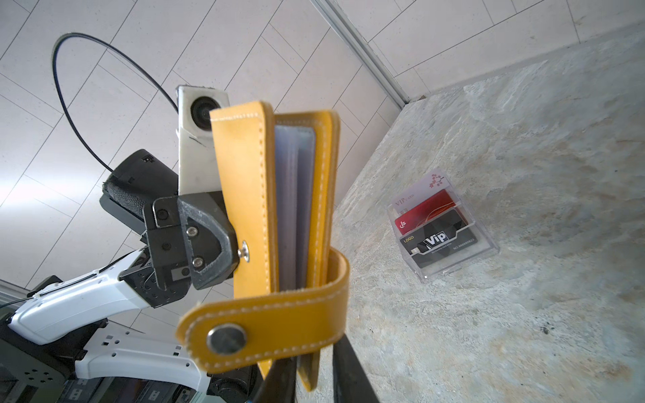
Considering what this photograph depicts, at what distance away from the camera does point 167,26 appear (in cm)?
55.3

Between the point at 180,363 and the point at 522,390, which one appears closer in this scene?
the point at 522,390

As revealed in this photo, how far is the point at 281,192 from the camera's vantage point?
0.240 feet

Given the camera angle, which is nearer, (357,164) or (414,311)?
(414,311)

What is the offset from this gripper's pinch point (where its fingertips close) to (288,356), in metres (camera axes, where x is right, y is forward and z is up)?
(-0.005, -0.030, 0.014)

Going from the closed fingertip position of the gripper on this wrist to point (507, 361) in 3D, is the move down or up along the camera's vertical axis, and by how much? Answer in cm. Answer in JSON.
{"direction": "down", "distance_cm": 8.5}

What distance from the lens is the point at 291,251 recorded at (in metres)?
0.080

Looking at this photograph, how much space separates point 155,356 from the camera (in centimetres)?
36.7

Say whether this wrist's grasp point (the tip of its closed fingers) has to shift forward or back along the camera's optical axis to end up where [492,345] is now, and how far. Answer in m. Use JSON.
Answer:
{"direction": "forward", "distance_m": 0.149}

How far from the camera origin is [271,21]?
0.607 metres

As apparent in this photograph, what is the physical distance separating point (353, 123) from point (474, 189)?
0.461m

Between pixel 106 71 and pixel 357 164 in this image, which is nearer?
pixel 106 71

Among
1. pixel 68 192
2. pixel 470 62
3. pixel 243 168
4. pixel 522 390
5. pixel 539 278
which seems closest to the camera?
pixel 243 168

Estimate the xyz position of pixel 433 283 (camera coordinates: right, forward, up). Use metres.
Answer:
(0.179, 0.332, -0.091)

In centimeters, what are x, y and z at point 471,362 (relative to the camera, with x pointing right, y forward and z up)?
(17.8, 24.9, -15.0)

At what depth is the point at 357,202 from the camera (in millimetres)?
621

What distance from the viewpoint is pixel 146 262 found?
27.1cm

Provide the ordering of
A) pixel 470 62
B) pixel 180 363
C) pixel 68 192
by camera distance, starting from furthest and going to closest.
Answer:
pixel 68 192 > pixel 470 62 > pixel 180 363

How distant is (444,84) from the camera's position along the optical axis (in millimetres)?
602

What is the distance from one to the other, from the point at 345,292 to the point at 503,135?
1.480 feet

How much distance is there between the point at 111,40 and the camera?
1.735 feet

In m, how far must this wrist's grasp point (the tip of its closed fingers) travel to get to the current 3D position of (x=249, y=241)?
0.048

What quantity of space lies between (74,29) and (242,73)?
35.7cm

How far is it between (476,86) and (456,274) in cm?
40.6

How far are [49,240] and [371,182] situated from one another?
2.743ft

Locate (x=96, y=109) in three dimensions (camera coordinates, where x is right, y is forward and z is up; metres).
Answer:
(-0.516, 0.547, 0.244)

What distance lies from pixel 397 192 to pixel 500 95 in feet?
0.794
